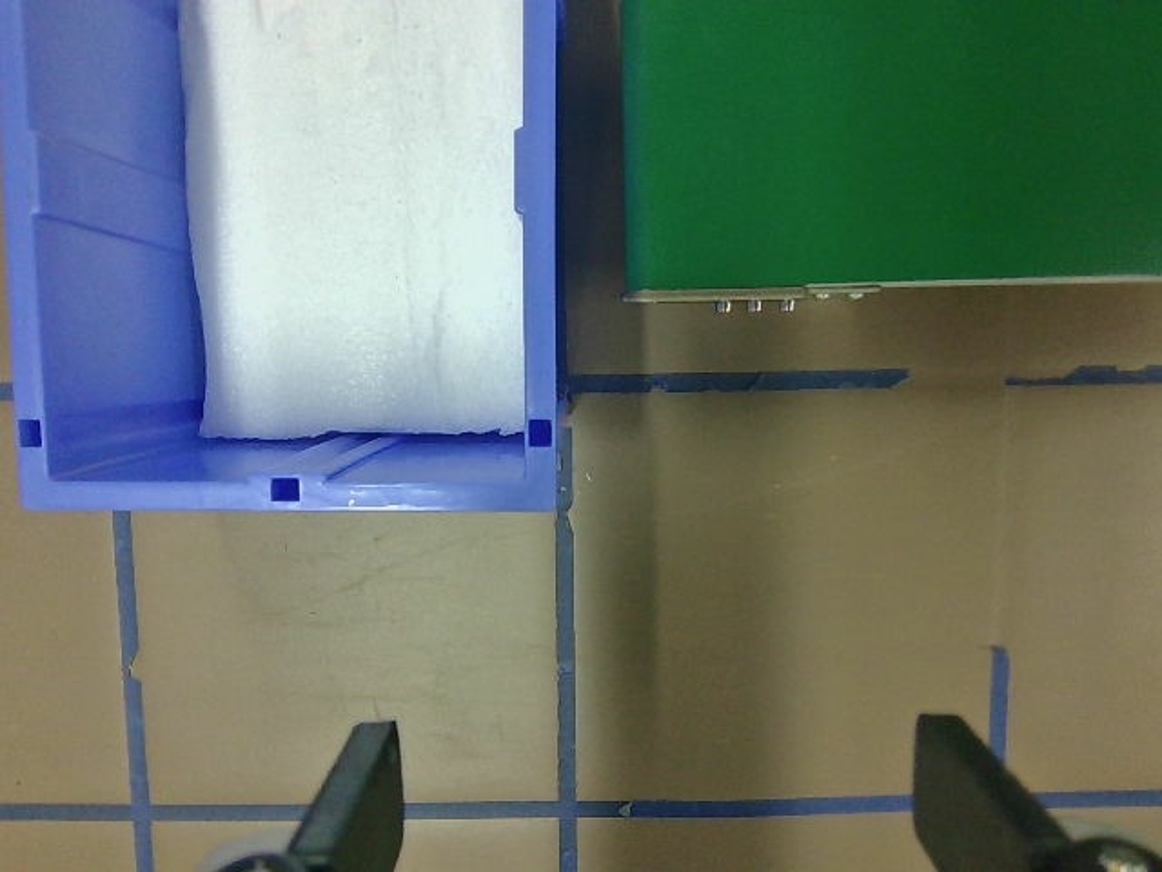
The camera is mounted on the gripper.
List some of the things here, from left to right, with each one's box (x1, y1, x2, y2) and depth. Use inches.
1. blue plastic bin: [0, 0, 557, 510], 13.8 in
2. white foam sheet: [180, 0, 525, 440], 16.1 in
3. green box: [623, 0, 1162, 302], 14.4 in

